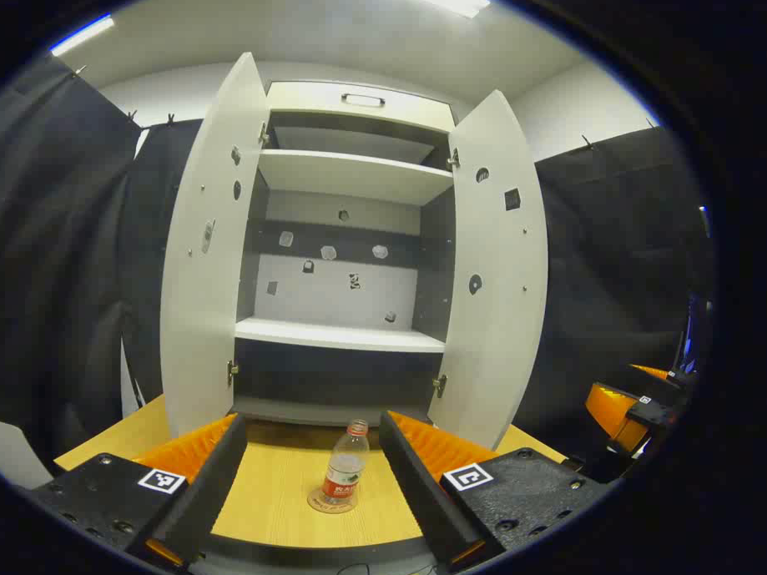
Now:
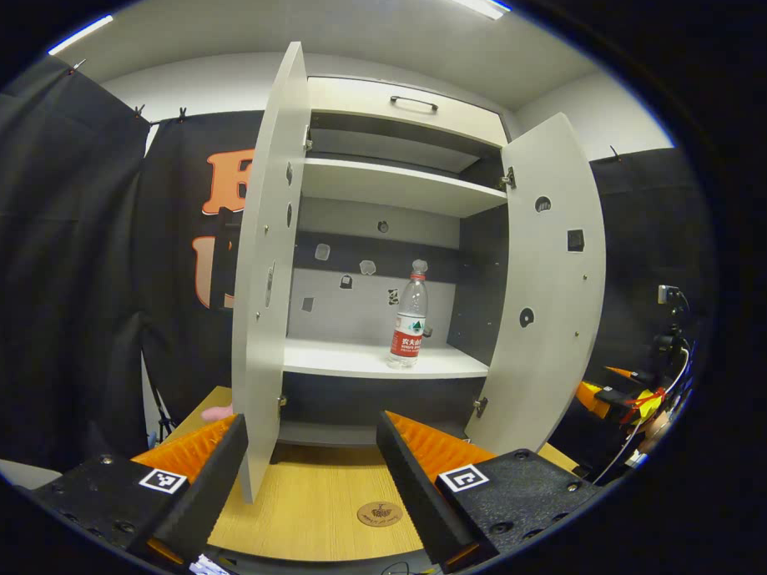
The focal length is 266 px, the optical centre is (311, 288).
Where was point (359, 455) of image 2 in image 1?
[317, 435]
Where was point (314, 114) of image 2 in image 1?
[273, 113]
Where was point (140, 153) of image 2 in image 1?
[131, 155]
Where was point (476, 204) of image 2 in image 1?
[430, 188]
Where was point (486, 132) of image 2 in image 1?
[435, 120]
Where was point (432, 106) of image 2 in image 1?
[380, 100]
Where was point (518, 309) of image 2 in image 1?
[467, 277]
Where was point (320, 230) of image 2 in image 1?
[284, 219]
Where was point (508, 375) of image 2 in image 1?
[463, 347]
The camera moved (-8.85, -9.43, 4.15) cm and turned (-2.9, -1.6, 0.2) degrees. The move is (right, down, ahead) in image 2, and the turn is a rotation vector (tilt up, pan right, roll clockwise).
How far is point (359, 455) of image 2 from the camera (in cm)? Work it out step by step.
Same point in image 1: (317, 435)
Lens distortion: too large to triangulate
Depth ~ 57.6 cm
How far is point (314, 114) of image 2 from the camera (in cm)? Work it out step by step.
Same point in image 1: (273, 113)
Lens distortion: too large to triangulate
Depth ~ 48.0 cm
